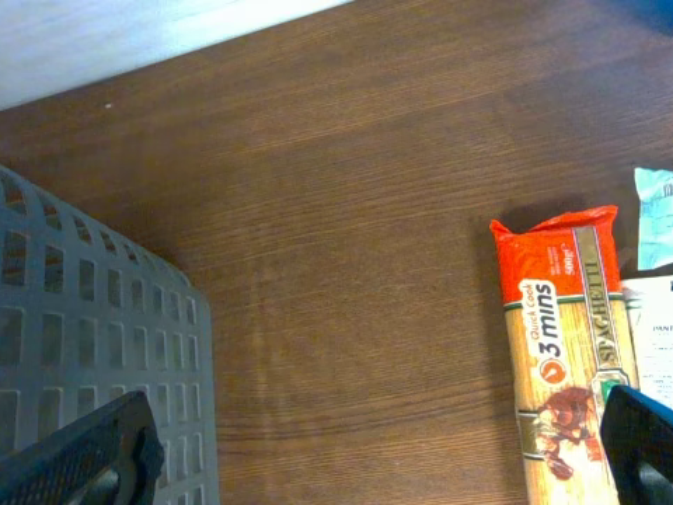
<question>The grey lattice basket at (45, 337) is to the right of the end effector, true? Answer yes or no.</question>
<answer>No</answer>
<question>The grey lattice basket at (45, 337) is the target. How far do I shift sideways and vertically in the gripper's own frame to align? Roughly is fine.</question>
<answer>16 cm left and 6 cm down</answer>
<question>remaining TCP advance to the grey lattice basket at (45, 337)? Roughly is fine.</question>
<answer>10 cm</answer>
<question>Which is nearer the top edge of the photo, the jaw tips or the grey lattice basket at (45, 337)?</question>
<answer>The grey lattice basket at (45, 337)</answer>
